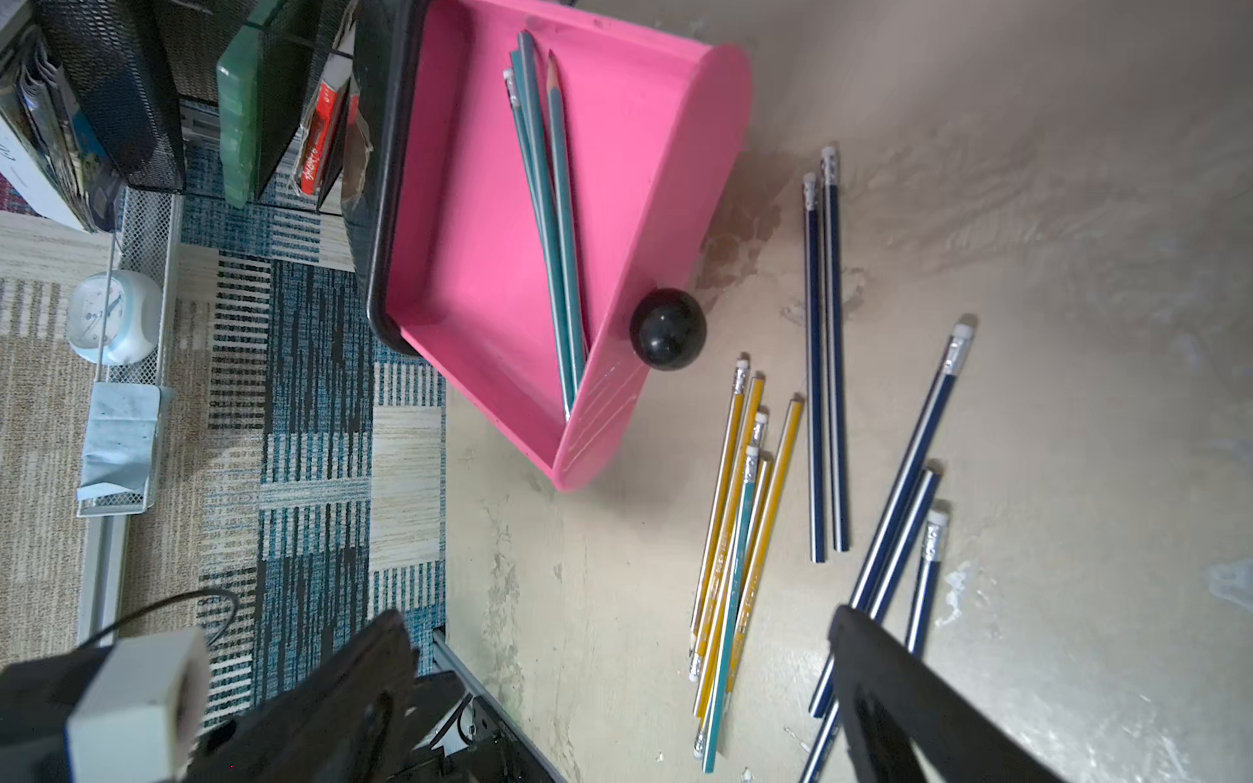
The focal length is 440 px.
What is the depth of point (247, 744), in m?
0.061
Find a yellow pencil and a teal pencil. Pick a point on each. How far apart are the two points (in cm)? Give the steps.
Yellow pencil: at (793, 409), depth ≈ 23.9 cm
Teal pencil: at (563, 197), depth ≈ 21.6 cm
Gap in the image plane ≈ 15.7 cm
Depth gap = 23.9 - 21.6 = 2.3 cm
Straight-line distance = √(gap in the image plane² + depth gap²) = √(15.7² + 2.3²) = 15.9 cm
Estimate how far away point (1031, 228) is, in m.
0.168
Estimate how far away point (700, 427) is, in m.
0.297
